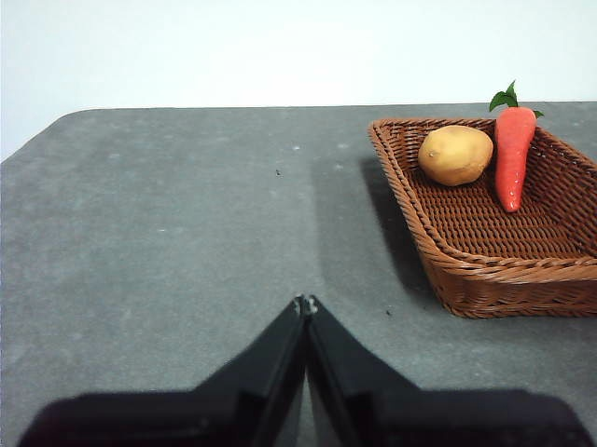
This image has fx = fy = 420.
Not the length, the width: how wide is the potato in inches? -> Roughly 2.7 inches.
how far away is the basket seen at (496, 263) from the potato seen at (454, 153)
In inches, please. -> Roughly 7.3 inches.
